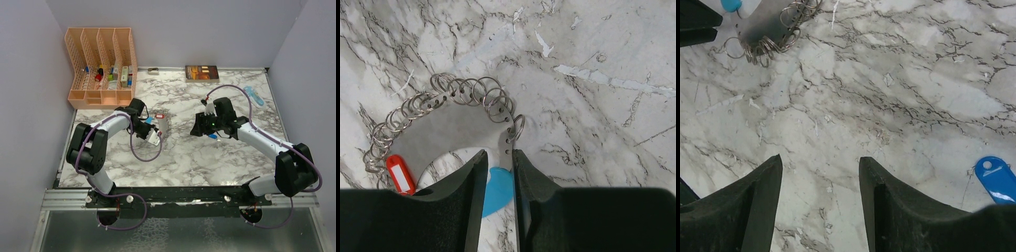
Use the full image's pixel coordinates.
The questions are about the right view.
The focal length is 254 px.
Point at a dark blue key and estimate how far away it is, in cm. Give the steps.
Pixel: (1003, 181)
Endpoints: (988, 193), (1015, 175)
Size in pixels = √((1015 - 988)² + (193 - 175)²) = 32 px
Actual size ≈ 2.3 cm
Depth = focal length × actual size / size in pixels = 254 × 2.3 / 32 = 18.3 cm
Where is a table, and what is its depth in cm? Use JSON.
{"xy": [914, 102], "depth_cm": 21.2}
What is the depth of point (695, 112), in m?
0.341
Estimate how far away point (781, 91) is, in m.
0.272
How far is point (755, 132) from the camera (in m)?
0.296
